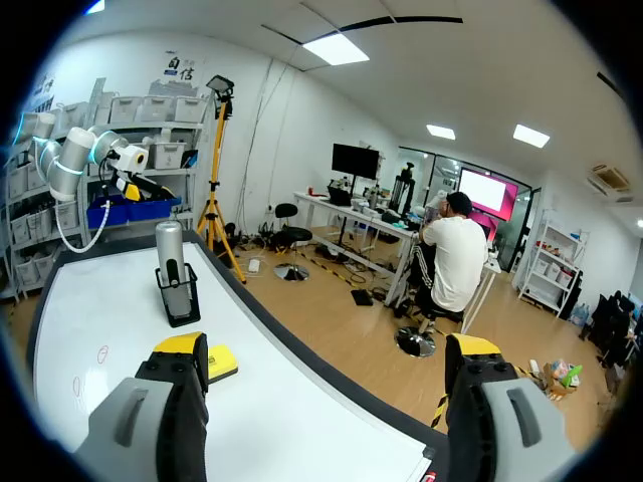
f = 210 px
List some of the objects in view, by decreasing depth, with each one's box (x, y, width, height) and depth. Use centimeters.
- black monitor: [332, 144, 47, 36], 243.8 cm
- black stool: [274, 203, 38, 78], 217.6 cm
- yellow tripod: [197, 100, 49, 184], 170.8 cm
- pink display screen: [458, 169, 60, 52], 145.4 cm
- black stool: [395, 286, 69, 71], 142.4 cm
- white storage bin: [153, 143, 32, 27], 130.1 cm
- white storage bin: [175, 96, 32, 27], 127.7 cm
- black bottle holder: [155, 263, 45, 64], 34.5 cm
- yellow whiteboard eraser: [208, 344, 30, 40], 25.6 cm

